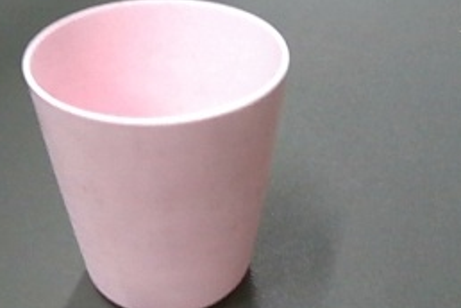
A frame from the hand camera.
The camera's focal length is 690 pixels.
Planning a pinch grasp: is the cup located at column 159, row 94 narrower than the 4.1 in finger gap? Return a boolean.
True

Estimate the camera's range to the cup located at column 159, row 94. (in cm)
23.8 cm.

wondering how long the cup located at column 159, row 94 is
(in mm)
99 mm.

